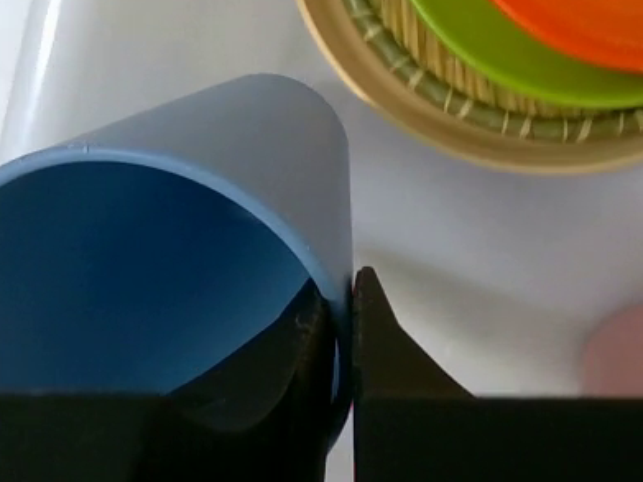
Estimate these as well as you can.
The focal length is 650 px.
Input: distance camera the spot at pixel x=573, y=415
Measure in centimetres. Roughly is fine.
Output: That's 3 centimetres.
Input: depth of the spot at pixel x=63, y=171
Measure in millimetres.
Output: Close to 150 millimetres.
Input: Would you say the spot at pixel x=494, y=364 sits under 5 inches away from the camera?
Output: nope
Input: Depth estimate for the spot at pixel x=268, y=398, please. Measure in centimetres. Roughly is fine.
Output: Roughly 8 centimetres from the viewpoint.
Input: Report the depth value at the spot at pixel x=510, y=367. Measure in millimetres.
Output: About 289 millimetres.
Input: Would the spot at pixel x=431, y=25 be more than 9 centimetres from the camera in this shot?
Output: yep
